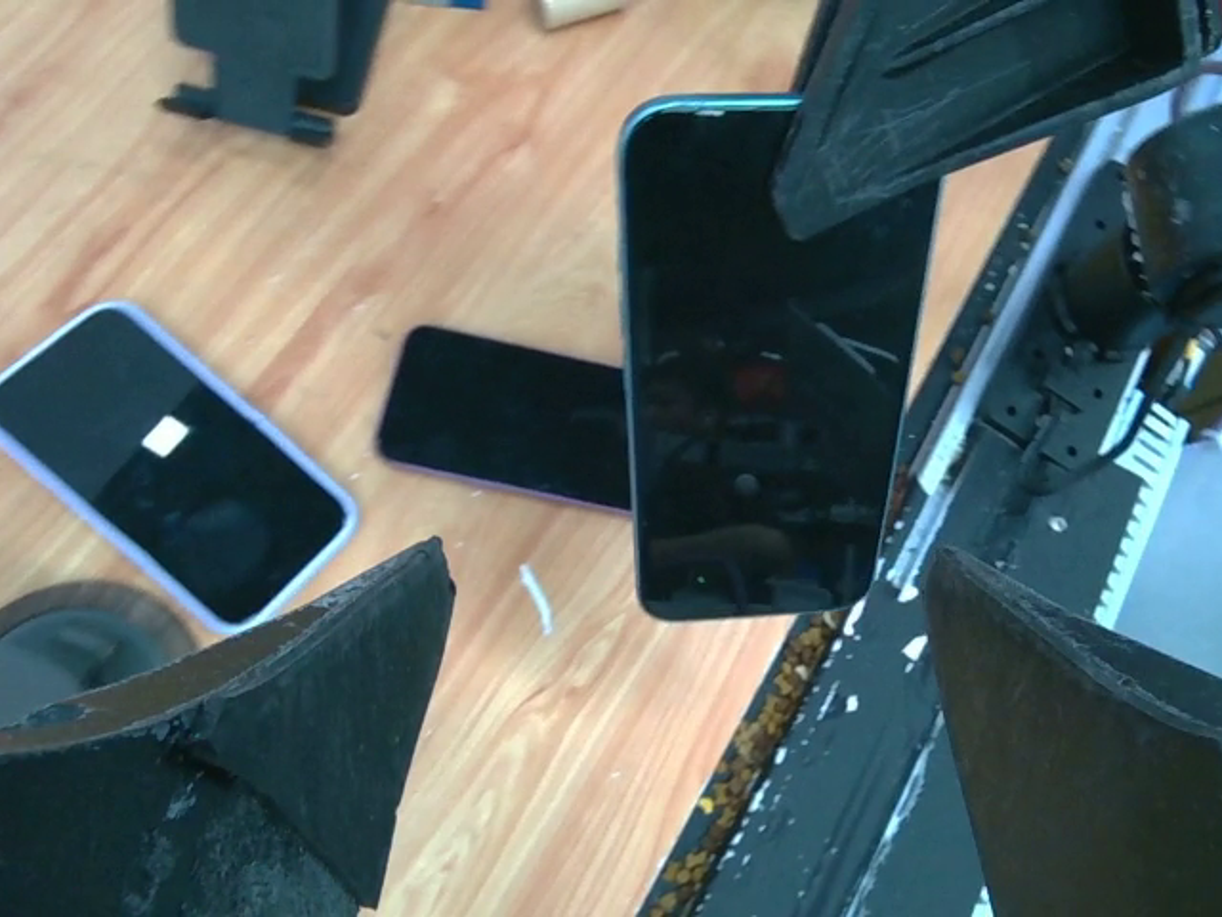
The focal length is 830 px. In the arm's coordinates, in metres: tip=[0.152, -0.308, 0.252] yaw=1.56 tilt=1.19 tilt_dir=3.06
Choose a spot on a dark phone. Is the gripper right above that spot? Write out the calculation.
Dark phone: at (489, 409)
Where the gripper would land: (594, 653)
Gap right in the image: about -0.054 m
Gap up in the image: about 0.108 m
Image right, in the arm's axes = (cos(yaw), sin(yaw)) = (cos(1.56), sin(1.56)) = (0.011, 1.000)
Image up, in the arm's axes = (-sin(yaw), cos(yaw)) = (-1.000, 0.011)
Move = gap right * image right + gap up * image up = -0.054 * (0.011, 1.000) + 0.108 * (-1.000, 0.011) = (-0.109, -0.053) m
Goal = tip + move = (0.152, -0.308) + (-0.109, -0.053) = (0.043, -0.361) m
Length of the move = sqrt((-0.109)^2 + (-0.053)^2) = 0.121 m
Lined up (within 0.02 m)? 0.121 >= 0.02, so no
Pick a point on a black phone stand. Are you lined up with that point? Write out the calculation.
Black phone stand: at (264, 58)
Where the gripper would land: (594, 653)
Gap right in the image: about -0.163 m
Gap up in the image: about 0.250 m
Image right, in the arm's axes = (cos(yaw), sin(yaw)) = (cos(1.56), sin(1.56)) = (0.011, 1.000)
Image up, in the arm's axes = (-sin(yaw), cos(yaw)) = (-1.000, 0.011)
Move = gap right * image right + gap up * image up = -0.163 * (0.011, 1.000) + 0.250 * (-1.000, 0.011) = (-0.252, -0.160) m
Goal = tip + move = (0.152, -0.308) + (-0.252, -0.160) = (-0.100, -0.468) m
Length of the move = sqrt((-0.252)^2 + (-0.160)^2) = 0.299 m
Lined up (within 0.02 m)? 0.299 >= 0.02, so no
